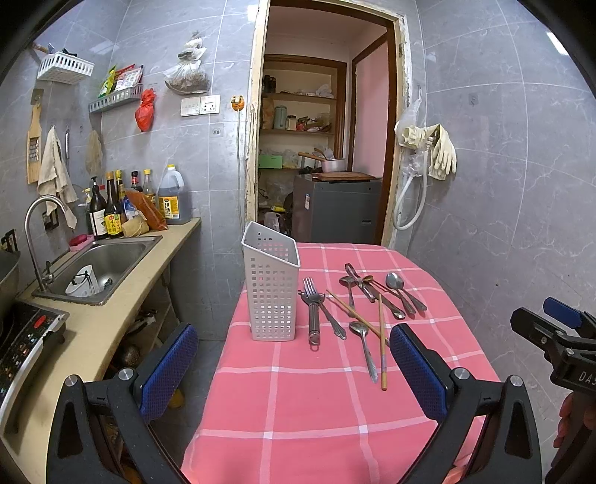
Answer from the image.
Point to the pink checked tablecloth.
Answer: (309,395)
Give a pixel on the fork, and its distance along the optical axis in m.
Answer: (317,298), 0.472 m
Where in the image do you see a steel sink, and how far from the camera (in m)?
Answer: (101,268), 0.657 m
